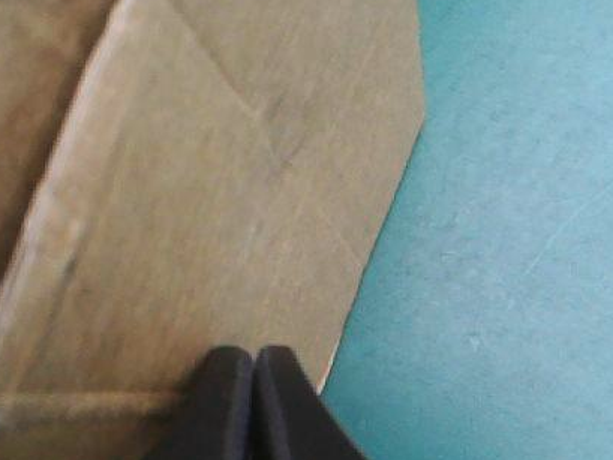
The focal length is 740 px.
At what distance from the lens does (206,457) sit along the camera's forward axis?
3.34 inches

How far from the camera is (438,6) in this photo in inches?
10.41

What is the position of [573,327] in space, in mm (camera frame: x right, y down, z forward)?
(80, 29, 234)

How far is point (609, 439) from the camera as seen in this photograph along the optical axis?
0.226 metres

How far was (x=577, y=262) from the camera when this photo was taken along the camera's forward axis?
238mm

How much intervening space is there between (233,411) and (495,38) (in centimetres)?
20.0

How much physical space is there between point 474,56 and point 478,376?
10.7cm

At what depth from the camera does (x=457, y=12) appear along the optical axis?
0.263 metres

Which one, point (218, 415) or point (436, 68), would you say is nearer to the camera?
point (218, 415)

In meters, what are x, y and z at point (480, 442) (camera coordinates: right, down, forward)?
(0.051, 0.063, 0.230)

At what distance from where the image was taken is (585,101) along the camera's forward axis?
0.249 meters

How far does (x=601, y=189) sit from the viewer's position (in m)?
0.242

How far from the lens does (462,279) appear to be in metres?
0.242

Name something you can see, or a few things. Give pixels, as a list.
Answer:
- board [183,150]

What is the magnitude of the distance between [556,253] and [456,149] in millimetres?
46

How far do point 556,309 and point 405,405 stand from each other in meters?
0.055

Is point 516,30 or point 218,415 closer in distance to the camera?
point 218,415
